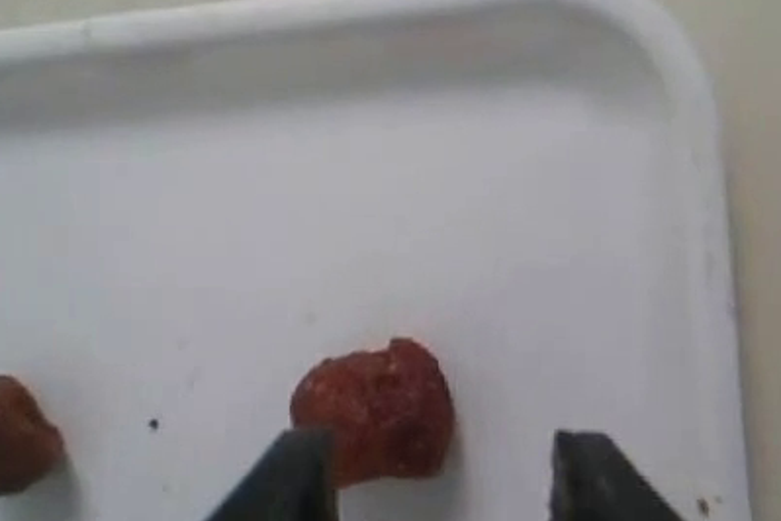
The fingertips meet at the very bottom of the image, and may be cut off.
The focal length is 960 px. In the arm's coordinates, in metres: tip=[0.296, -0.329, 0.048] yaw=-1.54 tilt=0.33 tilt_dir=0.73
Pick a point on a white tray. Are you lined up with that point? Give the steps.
White tray: pixel (141, 214)
Going straight down, the gripper lands at: (522, 377)
Gap right in the picture ≈ -0.078 m
Gap up in the picture ≈ 0.029 m
Picture right, in the arm's axes = (cos(yaw), sin(yaw)) = (cos(-1.54), sin(-1.54)) = (0.031, -1.000)
Picture up, in the arm's axes = (-sin(yaw), cos(yaw)) = (1.000, 0.031)
Move = gap right · picture right + gap up · picture up = -0.078 · (0.031, -1.000) + 0.029 · (1.000, 0.031) = (0.027, 0.079) m
New position = tip + move = (0.296, -0.329) + (0.027, 0.079) = (0.323, -0.250) m
Length of the move = √(0.027² + 0.079²) = 0.083 m
Lined up (within 0.02 m)? 0.083 ≥ 0.02, so no
